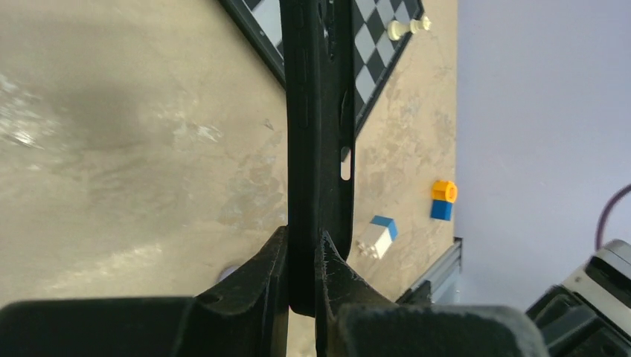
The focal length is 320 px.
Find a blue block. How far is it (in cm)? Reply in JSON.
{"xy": [382, 221], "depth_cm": 48.8}
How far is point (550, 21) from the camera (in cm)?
60.1
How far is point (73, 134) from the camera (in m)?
0.210
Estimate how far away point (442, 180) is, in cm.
69.9
